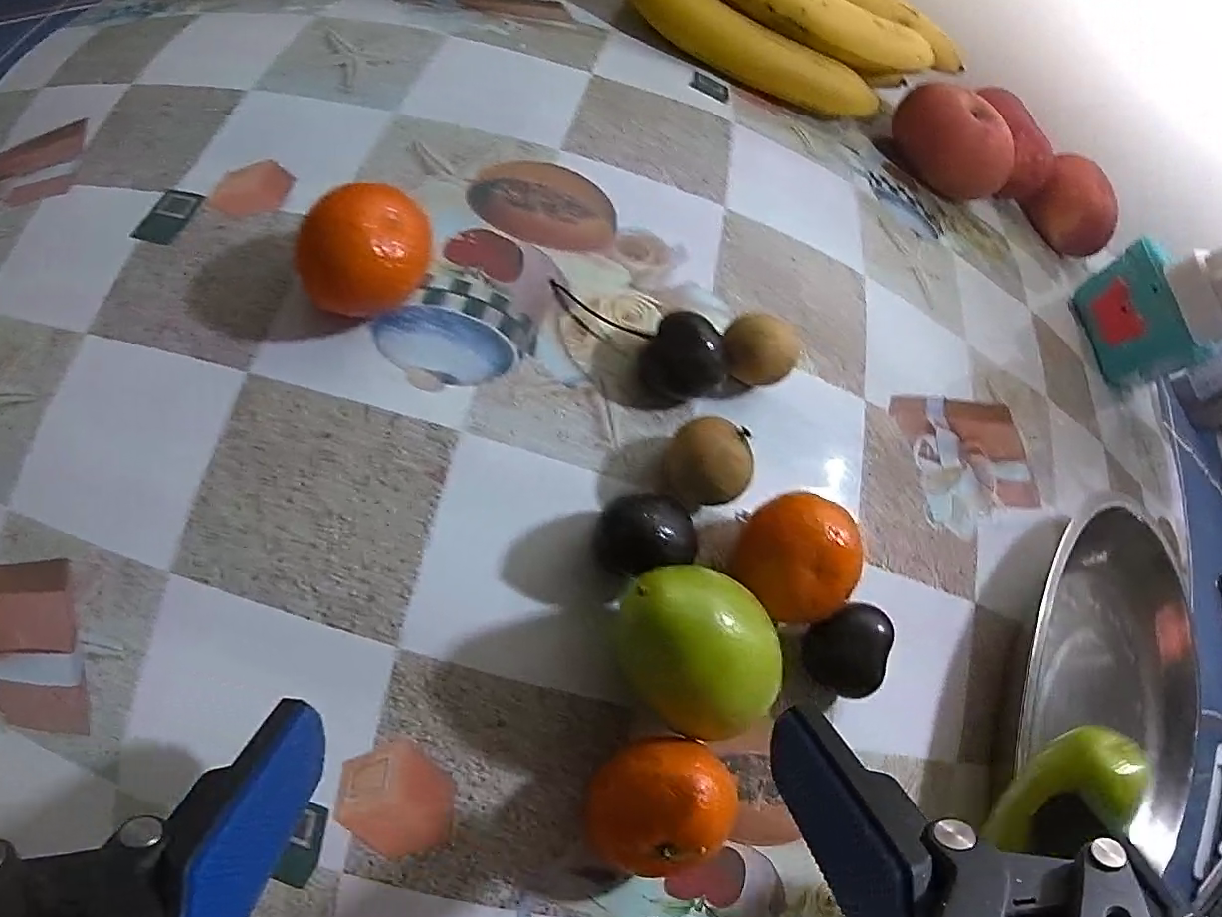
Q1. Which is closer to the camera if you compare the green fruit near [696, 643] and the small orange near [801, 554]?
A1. The closer one is the green fruit.

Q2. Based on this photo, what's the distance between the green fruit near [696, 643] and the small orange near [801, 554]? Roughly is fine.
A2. Roughly 4 cm in a straight line.

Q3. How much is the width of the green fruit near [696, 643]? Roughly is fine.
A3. Something like 4 cm.

